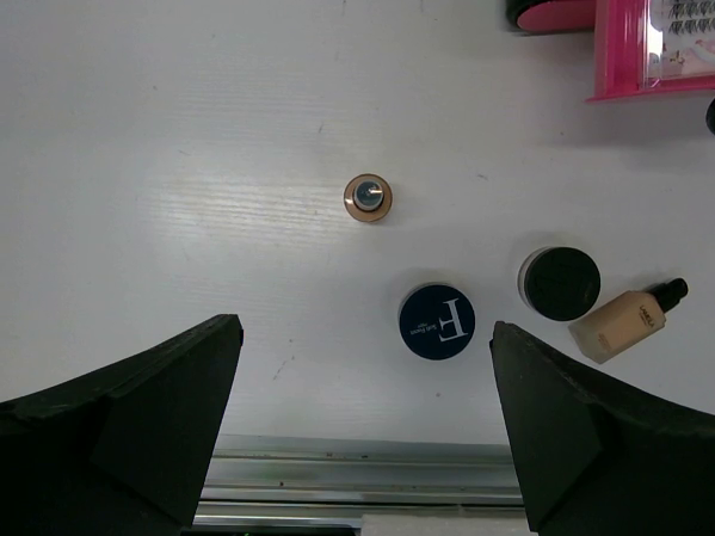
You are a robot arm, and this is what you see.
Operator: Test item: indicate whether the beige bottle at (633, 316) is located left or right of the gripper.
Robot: Right
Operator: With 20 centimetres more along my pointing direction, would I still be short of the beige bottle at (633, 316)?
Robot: No
